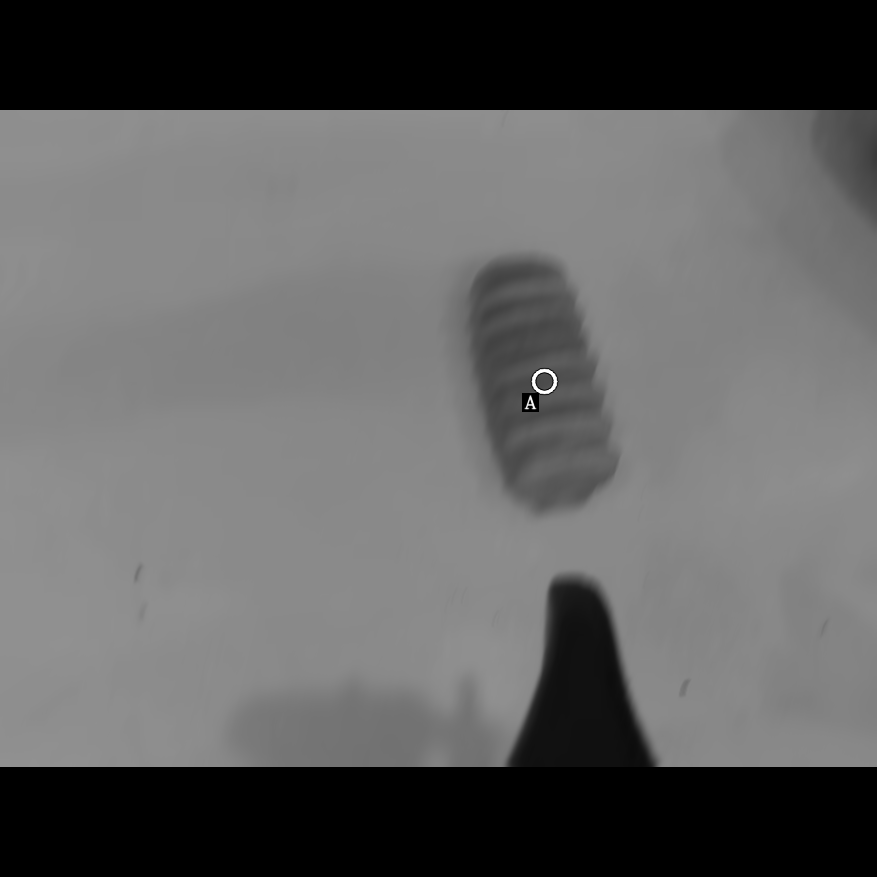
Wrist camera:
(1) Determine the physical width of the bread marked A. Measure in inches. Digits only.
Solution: 2.5
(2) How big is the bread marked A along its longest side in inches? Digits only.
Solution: 5.8
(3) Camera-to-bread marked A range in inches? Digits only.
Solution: 18.1
